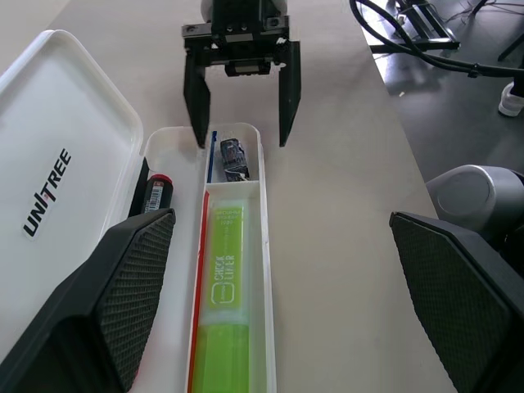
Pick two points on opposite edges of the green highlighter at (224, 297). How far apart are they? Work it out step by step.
Actual size: about 2.6 cm
Opposite edges: (201, 297), (248, 297)
Size in the image = 248 - 201 = 47 px
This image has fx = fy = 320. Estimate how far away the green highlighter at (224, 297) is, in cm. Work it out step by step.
Distance = focal length * actual size / size in the image = 320 * 2.6 / 47 = 17.7 cm
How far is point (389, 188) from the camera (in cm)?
25.5
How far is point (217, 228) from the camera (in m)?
0.209
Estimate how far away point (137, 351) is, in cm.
7.1
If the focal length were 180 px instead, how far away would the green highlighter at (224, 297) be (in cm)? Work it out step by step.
Distance = focal length * actual size / size in the image = 180 * 2.6 / 47 = 10.0 cm
